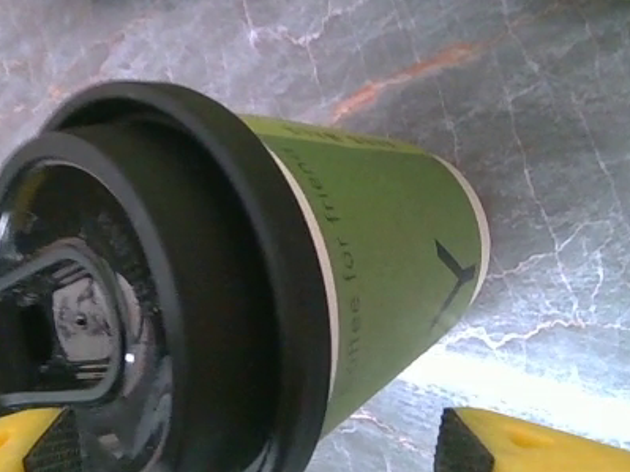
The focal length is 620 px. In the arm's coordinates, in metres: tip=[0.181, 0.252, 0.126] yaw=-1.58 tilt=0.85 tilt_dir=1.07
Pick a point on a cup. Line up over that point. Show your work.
Cup: pixel (266, 305)
Going straight down, the gripper lands at: (259, 434)
Gap right in the image ≈ -0.002 m
Gap up in the image ≈ 0.019 m
Image right, in the arm's axes = (cos(yaw), sin(yaw)) = (cos(-1.58), sin(-1.58)) = (-0.009, -1.000)
Image up, in the arm's axes = (-sin(yaw), cos(yaw)) = (1.000, -0.009)
Move = gap right * image right + gap up * image up = -0.002 * (-0.009, -1.000) + 0.019 * (1.000, -0.009) = (0.019, 0.002) m
New position = tip + move = (0.181, 0.252) + (0.019, 0.002) = (0.200, 0.254) m
Length of the move = sqrt(0.019^2 + 0.002^2) = 0.019 m
Lined up already (within 0.02 m)? 0.019 < 0.02, so yes
